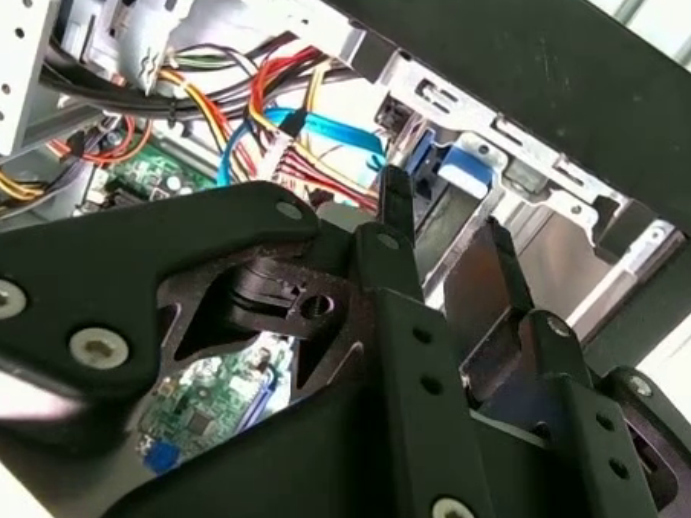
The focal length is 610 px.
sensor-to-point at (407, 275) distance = 112 millimetres
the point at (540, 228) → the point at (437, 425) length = 302 millimetres
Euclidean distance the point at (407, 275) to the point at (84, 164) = 325 millimetres
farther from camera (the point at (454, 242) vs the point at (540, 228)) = the point at (540, 228)
